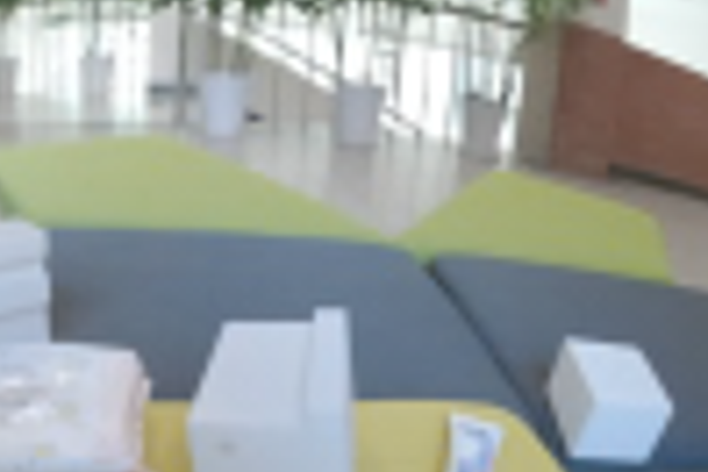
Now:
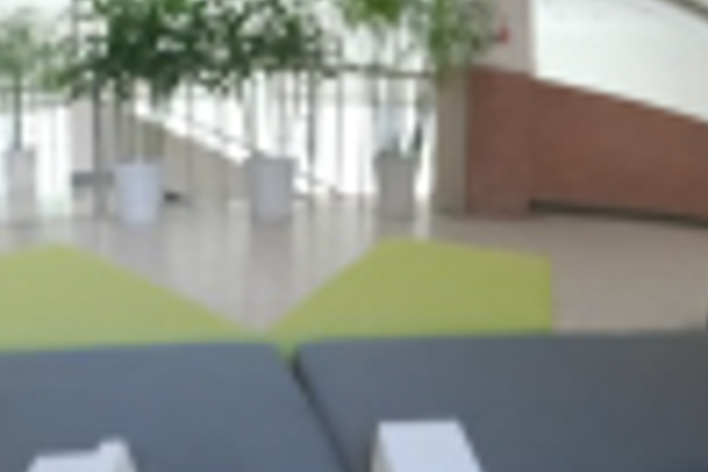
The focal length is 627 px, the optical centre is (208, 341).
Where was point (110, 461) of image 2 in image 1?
[332, 331]
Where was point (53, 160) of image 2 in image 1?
[130, 70]
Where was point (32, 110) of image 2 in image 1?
[112, 19]
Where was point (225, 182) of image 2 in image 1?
[307, 106]
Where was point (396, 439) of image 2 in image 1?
[587, 356]
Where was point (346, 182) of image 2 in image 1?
[431, 120]
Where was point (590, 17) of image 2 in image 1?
out of view
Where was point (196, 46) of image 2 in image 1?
out of view
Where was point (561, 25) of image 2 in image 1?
out of view
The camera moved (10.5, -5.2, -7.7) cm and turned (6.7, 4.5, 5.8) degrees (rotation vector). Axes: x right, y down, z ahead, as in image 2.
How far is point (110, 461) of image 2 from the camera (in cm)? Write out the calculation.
Match in image 1: (332, 331)
Lens distortion: small
Without the rotation = (332, 331) rotated by (-6.7, -4.5, -5.8) degrees = (284, 394)
Disparity in x = 284 - 110 = 174 px
Pixels from centre = 284 - 208 = 76 px
Depth = (focal length · move right - pixels from centre · move ahead) / disparity = (627 · 10.5 - 76 · (-7.7)) / 174 = (6583.5 - (-585.2)) / 174 = 7168.7 / 174 = 41.2 cm
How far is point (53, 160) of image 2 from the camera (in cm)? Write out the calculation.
Match in image 1: (130, 70)
Lens distortion: too large to triangulate
Estimated depth ≈ 571.6 cm
